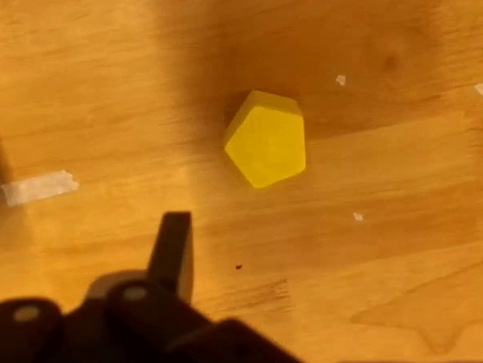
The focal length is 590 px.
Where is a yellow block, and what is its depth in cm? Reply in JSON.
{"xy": [265, 141], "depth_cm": 27.0}
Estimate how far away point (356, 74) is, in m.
0.303
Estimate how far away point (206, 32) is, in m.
0.296
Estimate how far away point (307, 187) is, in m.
0.324
